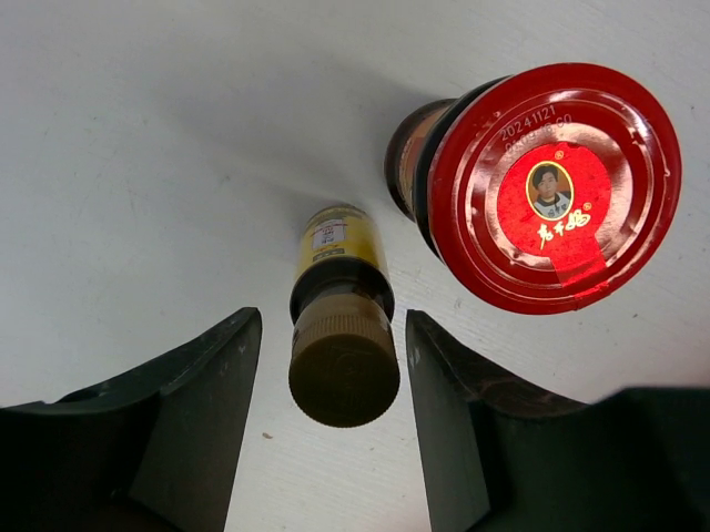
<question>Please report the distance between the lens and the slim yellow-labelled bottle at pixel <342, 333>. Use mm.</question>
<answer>About 105mm</answer>
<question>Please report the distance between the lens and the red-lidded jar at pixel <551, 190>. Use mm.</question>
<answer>About 114mm</answer>
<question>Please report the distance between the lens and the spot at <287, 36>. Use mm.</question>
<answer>About 220mm</answer>
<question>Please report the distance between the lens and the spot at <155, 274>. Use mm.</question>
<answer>About 257mm</answer>
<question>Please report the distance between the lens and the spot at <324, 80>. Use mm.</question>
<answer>About 227mm</answer>
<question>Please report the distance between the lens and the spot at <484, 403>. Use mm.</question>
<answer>About 70mm</answer>
